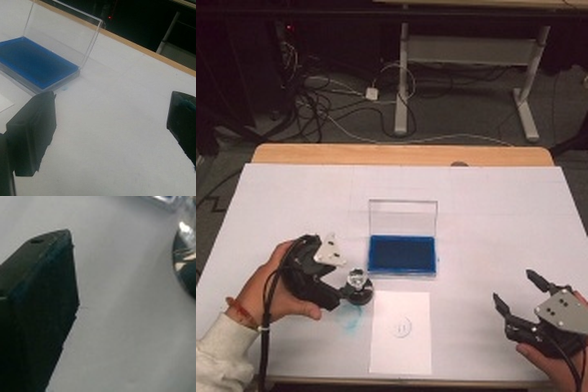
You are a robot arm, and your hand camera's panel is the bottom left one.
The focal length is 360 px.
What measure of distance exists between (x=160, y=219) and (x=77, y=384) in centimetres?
9.3

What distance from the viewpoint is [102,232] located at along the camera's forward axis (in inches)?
7.53

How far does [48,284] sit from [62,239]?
0.018 meters

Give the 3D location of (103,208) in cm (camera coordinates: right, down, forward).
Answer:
(0.4, -4.6, 19.4)

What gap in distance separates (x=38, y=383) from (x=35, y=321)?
14 mm

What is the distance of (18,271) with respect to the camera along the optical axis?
8.7cm

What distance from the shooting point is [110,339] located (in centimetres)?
17.9

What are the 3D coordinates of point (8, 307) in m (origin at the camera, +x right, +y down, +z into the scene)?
(-0.017, 0.003, 0.078)

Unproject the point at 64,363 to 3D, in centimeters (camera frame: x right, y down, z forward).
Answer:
(-1.5, 3.4, 18.5)

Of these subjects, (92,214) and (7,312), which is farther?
(92,214)

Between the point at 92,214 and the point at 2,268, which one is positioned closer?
the point at 2,268

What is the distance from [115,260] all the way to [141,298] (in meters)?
0.025

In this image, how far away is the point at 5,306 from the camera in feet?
0.254

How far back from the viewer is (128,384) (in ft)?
0.564

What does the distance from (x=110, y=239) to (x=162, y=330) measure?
56 millimetres

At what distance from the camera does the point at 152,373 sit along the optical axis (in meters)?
0.169

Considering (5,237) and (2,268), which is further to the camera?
(5,237)

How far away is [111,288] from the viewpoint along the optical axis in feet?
0.602

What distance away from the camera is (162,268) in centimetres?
17.6

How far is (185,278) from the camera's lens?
15.5 centimetres
